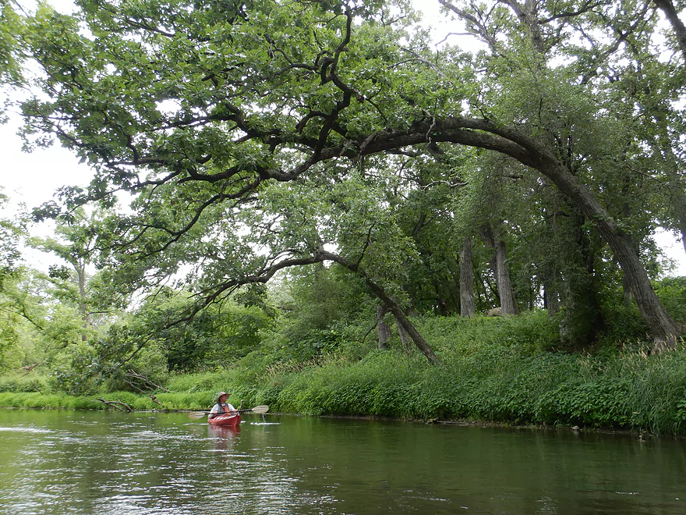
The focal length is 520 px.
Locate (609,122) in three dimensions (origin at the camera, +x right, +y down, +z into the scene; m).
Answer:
(6.56, -3.31, 12.70)

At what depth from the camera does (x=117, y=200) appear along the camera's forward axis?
32.3ft

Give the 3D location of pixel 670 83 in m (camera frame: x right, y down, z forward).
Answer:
(9.07, -4.80, 14.27)

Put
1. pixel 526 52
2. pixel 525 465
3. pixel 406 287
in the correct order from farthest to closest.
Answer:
pixel 406 287, pixel 526 52, pixel 525 465

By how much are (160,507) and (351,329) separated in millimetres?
17903

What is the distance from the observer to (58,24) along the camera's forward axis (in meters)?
8.03

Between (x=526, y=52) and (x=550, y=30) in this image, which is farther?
(x=550, y=30)

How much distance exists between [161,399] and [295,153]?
14128mm

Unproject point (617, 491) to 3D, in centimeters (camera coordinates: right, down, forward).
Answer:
(302, 257, 566)

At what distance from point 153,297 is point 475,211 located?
32.1 feet

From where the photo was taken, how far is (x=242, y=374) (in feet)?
77.6

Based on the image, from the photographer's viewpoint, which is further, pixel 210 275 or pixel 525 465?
pixel 210 275

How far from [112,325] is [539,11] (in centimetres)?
1706

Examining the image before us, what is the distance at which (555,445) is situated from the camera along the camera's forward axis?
8.95m

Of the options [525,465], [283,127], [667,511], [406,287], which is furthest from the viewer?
[406,287]

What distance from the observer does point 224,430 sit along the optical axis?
46.6 ft

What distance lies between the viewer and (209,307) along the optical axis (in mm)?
16703

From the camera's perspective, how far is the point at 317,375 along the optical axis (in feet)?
61.8

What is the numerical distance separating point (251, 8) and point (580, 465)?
8803mm

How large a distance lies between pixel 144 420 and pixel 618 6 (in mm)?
20936

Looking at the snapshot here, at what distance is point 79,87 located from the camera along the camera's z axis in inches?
328

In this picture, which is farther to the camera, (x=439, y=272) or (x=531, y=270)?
(x=439, y=272)

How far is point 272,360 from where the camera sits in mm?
23688
